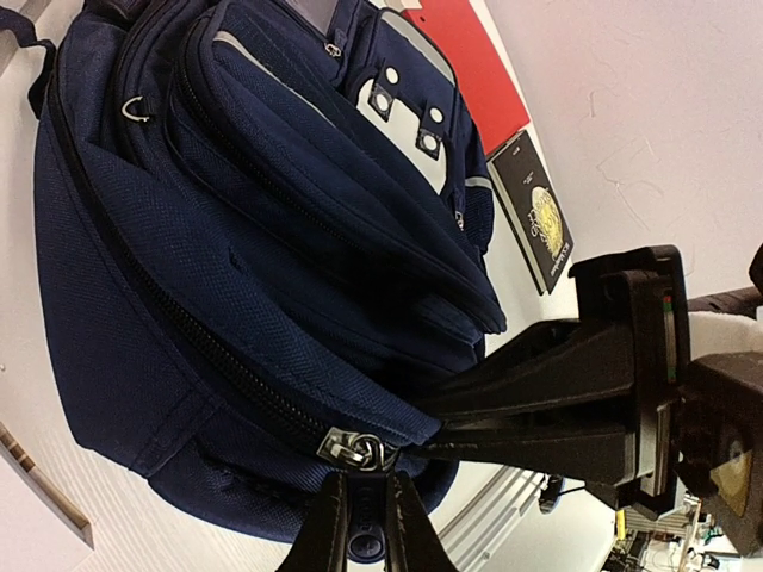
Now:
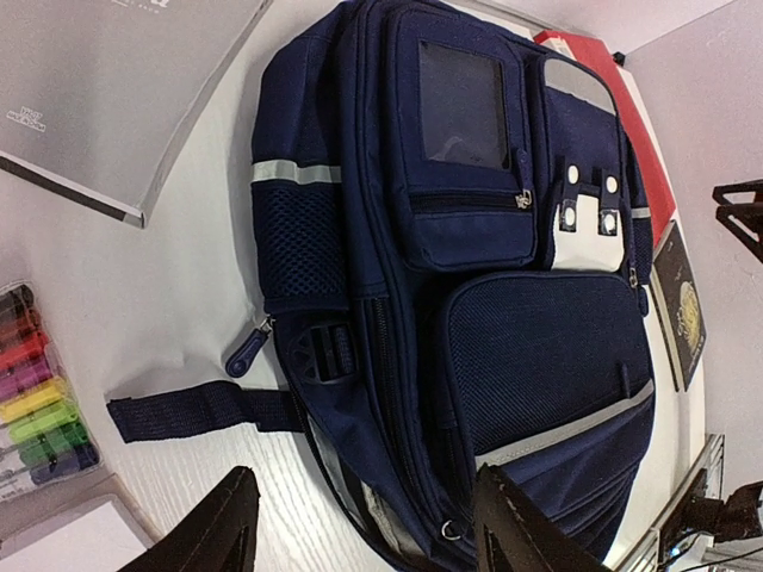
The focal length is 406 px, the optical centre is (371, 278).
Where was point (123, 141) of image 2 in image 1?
out of view
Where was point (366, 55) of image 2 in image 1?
out of view
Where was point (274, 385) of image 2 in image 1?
hidden
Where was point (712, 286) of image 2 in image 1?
[576, 196]
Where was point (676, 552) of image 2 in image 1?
hidden
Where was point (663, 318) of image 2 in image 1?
[511, 218]
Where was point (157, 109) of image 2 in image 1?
out of view
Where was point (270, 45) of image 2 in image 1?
out of view
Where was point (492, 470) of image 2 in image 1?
on the gripper
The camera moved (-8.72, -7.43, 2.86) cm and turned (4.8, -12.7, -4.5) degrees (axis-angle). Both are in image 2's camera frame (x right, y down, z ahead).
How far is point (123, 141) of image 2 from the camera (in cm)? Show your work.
Same point in image 1: out of view, so can't triangulate
Depth ≈ 16.4 cm
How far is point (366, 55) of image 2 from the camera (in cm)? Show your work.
Same point in image 1: out of view, so can't triangulate
Depth ≈ 20.7 cm
